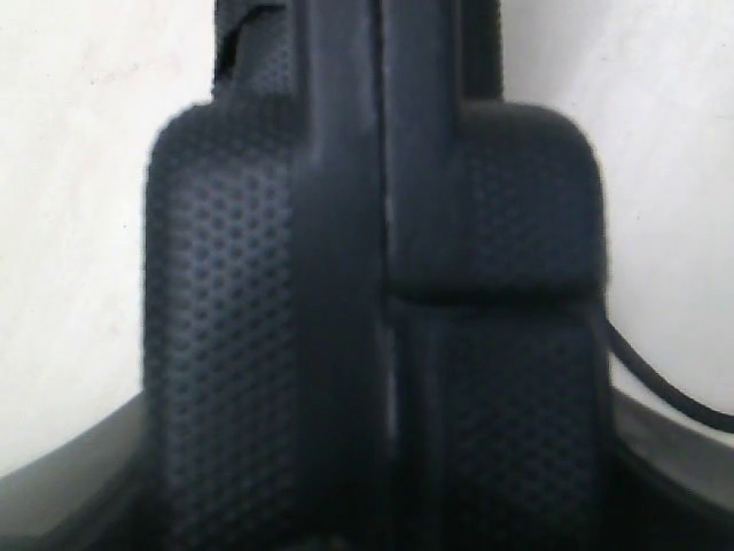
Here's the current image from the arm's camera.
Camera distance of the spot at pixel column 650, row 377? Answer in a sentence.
The depth of the spot at pixel column 650, row 377 is 23.1 cm.
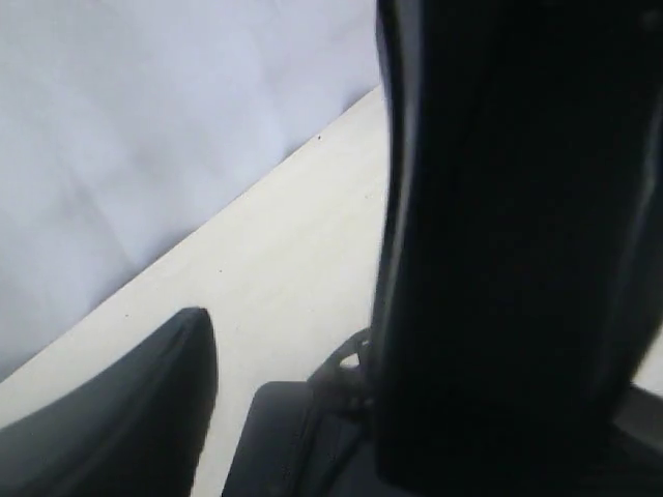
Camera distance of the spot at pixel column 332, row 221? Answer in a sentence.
The depth of the spot at pixel column 332, row 221 is 56.7 cm.
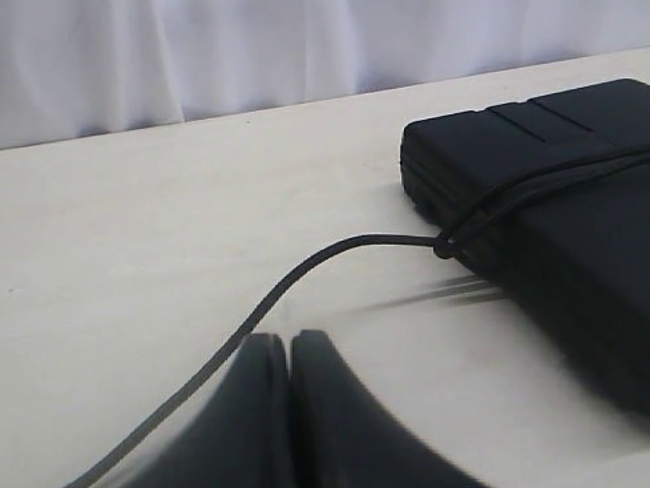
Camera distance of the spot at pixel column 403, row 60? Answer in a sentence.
The depth of the spot at pixel column 403, row 60 is 72.2 cm.
